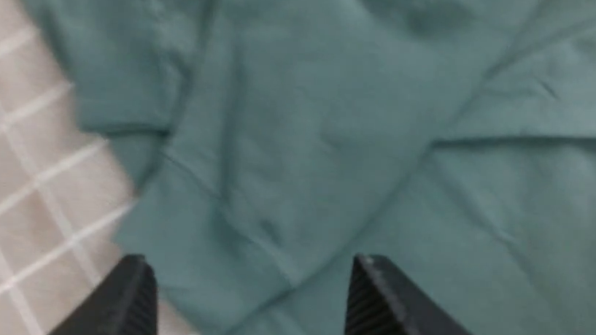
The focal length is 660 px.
For this image, determine the depth of the cuff at column 206, row 283. No need to be exact. Answer: 348 mm
Let me know the depth of point column 320, row 139. No need to be exact. Answer: 331 mm
Work out how far point column 451, row 31 is from the camera's viewpoint. No need to be exact. Answer: 323 mm
Can you tell how far point column 121, row 32 is from the camera? No need to be exact. Answer: 360 mm
What depth does the camera see point column 133, row 1 at? No need to be exact. Answer: 359 mm
Measure point column 121, row 32 to the cuff at column 206, row 283, straight line. No need to be exact. Answer: 147 mm
